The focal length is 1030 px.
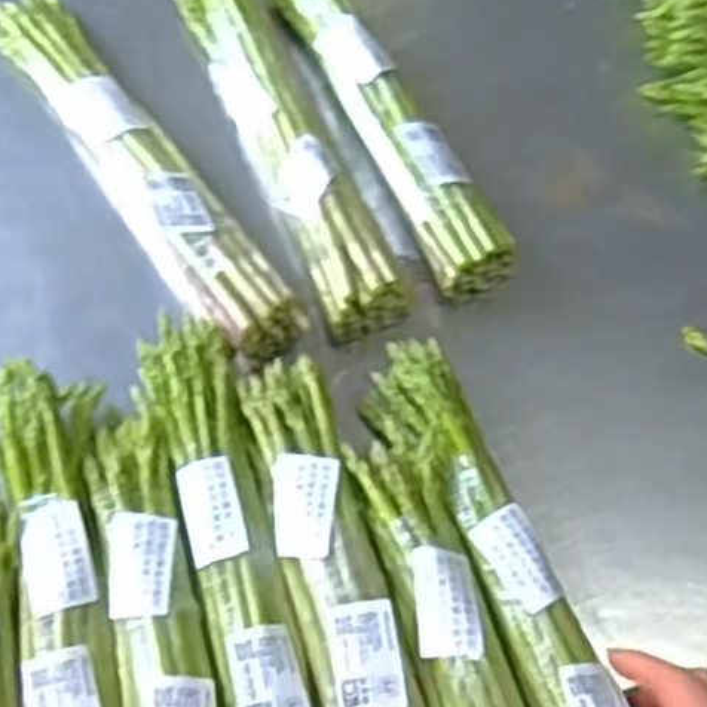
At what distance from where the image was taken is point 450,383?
0.539 metres

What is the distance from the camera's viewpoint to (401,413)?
1.777 ft

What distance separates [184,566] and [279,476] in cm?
6.3

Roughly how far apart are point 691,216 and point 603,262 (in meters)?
0.065

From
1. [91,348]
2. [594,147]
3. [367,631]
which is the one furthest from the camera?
[594,147]

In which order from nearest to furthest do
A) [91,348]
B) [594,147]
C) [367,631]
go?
[367,631], [91,348], [594,147]

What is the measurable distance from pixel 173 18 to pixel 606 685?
497 mm

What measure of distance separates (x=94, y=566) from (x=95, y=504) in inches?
1.24

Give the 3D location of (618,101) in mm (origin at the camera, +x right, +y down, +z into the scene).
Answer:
(176, -168, 678)

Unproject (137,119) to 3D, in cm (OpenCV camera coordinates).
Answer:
(-12.9, -14.0, 61.4)

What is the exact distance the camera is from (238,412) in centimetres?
53.1

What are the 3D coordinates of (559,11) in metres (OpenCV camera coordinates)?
(0.142, -0.237, 0.705)

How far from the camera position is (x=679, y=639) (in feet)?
1.679

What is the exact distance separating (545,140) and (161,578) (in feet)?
1.203

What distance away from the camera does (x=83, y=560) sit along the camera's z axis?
0.494m

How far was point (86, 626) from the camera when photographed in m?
0.481

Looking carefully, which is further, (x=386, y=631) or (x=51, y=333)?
(x=51, y=333)

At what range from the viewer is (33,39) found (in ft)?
2.095

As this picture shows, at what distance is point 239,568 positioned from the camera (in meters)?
0.492

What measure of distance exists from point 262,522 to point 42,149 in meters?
0.301

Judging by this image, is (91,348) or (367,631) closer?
(367,631)

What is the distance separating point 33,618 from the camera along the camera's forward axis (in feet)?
1.569

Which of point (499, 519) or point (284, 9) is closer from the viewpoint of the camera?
point (499, 519)
